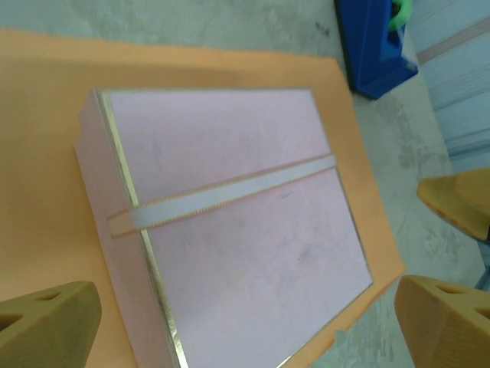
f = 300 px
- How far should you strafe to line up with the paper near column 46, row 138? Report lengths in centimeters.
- left: 11 cm
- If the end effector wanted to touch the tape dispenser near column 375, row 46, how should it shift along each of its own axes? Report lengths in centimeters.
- right: 16 cm; up: 6 cm; forward: 34 cm
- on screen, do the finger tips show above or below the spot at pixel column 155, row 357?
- above
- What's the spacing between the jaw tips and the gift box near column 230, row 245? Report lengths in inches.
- ~2 in
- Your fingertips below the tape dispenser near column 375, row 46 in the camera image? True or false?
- true
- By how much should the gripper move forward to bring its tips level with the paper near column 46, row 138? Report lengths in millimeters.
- ~92 mm
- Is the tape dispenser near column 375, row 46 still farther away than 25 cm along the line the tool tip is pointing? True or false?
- true
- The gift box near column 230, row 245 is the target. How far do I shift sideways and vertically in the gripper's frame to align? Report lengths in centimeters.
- left: 1 cm; down: 2 cm
